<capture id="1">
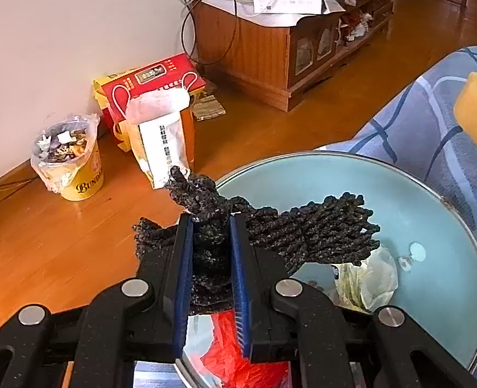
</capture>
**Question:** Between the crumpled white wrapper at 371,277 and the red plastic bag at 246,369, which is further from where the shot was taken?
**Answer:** The crumpled white wrapper.

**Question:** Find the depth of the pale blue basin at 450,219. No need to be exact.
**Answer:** 22 centimeters.

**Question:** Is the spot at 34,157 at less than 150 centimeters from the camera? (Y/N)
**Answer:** Y.

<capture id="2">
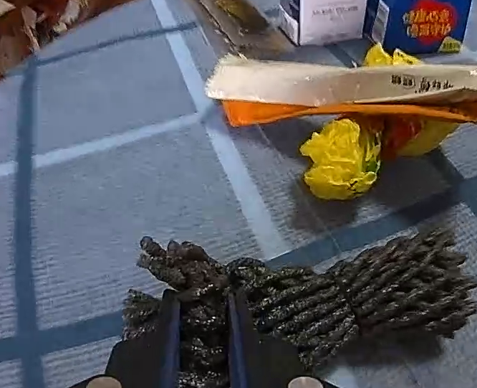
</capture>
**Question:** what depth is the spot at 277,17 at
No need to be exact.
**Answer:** 32 centimeters.

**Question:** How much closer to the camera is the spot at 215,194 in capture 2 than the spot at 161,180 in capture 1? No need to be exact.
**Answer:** 84 centimeters.

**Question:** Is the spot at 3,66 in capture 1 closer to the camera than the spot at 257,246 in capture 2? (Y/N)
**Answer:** N.

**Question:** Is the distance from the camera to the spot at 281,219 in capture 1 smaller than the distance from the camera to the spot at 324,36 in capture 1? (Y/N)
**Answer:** Y.

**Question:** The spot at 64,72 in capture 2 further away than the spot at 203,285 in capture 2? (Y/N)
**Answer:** Y.

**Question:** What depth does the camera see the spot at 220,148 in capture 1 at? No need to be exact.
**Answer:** 119 centimeters.

